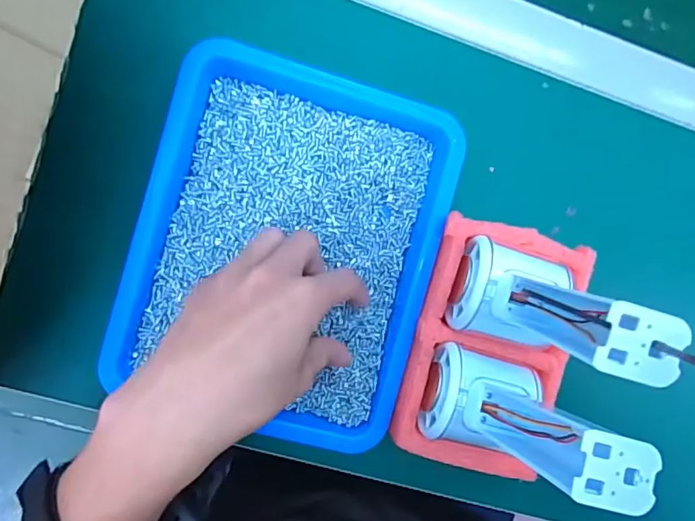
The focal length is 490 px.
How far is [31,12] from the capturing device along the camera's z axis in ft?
0.647

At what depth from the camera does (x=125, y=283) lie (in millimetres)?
281

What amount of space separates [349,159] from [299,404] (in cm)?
15.7

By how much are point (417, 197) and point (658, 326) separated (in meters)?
0.170

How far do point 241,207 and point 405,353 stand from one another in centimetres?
13.5

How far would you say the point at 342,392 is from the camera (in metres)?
0.310

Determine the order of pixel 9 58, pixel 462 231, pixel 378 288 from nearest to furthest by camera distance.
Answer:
1. pixel 9 58
2. pixel 462 231
3. pixel 378 288

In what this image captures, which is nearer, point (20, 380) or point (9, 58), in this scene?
point (9, 58)

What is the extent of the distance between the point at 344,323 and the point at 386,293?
0.033 meters

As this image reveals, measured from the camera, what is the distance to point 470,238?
28.6 cm

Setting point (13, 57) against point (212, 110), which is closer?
point (13, 57)

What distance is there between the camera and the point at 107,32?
0.291m

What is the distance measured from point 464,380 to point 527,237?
0.094 meters

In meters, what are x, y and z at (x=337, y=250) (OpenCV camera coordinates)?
(-0.006, -0.006, 0.313)

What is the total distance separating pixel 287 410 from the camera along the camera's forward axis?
12.07 inches

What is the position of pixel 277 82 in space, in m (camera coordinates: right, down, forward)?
(-0.043, -0.109, 0.303)

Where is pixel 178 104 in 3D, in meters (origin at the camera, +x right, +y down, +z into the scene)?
(-0.096, -0.089, 0.284)

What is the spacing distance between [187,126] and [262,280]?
4.53 inches

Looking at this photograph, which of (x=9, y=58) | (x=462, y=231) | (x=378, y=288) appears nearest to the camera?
(x=9, y=58)

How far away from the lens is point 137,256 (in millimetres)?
283

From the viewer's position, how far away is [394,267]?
316 mm

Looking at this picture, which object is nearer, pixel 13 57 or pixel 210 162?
pixel 13 57

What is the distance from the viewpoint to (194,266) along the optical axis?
29.9 cm
